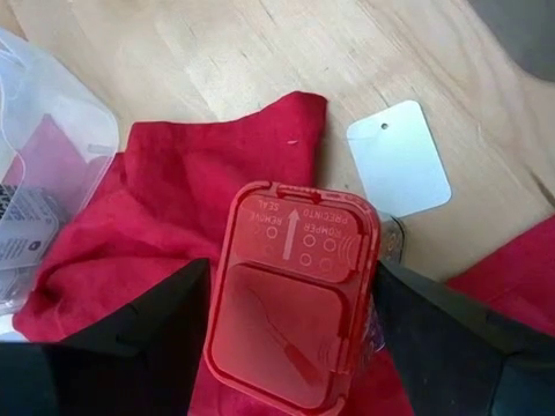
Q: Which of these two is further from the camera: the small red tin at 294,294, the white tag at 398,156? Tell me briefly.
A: the white tag
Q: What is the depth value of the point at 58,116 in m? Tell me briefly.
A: 0.264 meters, roughly.
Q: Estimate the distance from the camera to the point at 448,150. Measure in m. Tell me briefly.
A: Roughly 0.174 meters.
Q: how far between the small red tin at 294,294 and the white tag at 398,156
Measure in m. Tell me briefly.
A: Somewhere around 0.104 meters.
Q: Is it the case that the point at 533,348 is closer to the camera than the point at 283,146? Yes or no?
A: yes
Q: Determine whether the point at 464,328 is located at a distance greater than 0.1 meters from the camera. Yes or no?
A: no
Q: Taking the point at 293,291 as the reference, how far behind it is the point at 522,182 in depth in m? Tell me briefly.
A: My estimate is 0.059 meters.
